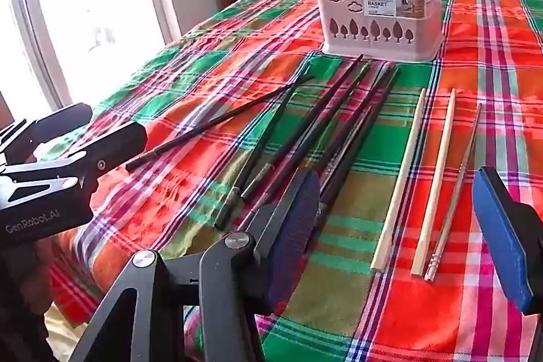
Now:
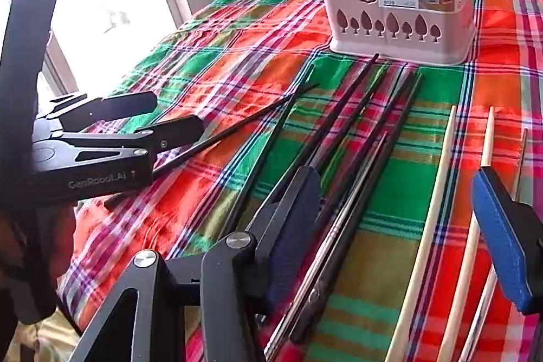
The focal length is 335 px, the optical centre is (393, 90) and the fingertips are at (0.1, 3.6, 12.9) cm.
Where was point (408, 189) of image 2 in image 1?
[387, 143]
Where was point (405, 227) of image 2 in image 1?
[385, 167]
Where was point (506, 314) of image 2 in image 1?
[467, 223]
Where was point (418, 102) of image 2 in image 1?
[395, 87]
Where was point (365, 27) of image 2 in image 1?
[353, 32]
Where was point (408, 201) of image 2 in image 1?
[387, 151]
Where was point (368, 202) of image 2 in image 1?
[357, 153]
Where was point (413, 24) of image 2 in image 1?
[391, 29]
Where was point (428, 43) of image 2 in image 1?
[403, 44]
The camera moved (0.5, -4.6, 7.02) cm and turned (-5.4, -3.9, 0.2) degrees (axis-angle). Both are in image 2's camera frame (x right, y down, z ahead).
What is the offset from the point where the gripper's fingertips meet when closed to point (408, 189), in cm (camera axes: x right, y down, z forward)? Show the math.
Match in image 1: (387, 143)
Lens distortion: small
With the camera's turn undone = (387, 143) rotated by (5.4, 3.9, -0.2) degrees = (410, 111)
Parallax in y = 111 − 189 = -78 px
Pixels from centre = 111 − 90 = 21 px
Depth = (focal length × move down − pixels from centre × move ahead) / parallax = (335 × (-4.6) − 21 × 7.02) / (-78) = (-1541 − 147.42) / (-78) = -1688.42 / (-78) = 21.6 cm
Right of the camera ≈ 1.1 cm
Down from the camera ≈ 6.6 cm
From the fingertips = (right, down, depth) − fingertips = (1.1, 6.6, 21.6) − (0.1, 3.6, 12.9) = (1.0, 3.0, 8.7) cm
Between the fingers? no
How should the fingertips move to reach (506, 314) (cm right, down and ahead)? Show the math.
Match in image 1: (467, 223)
Lens distortion: too large to triangulate
Depth ≈ 13.5 cm
Right of the camera ≈ 5.8 cm
Down from the camera ≈ 11.4 cm
From the fingertips = (right, down, depth) − fingertips = (5.8, 11.4, 13.5) − (0.1, 3.6, 12.9) = (5.7, 7.8, 0.6) cm
Between the fingers? no
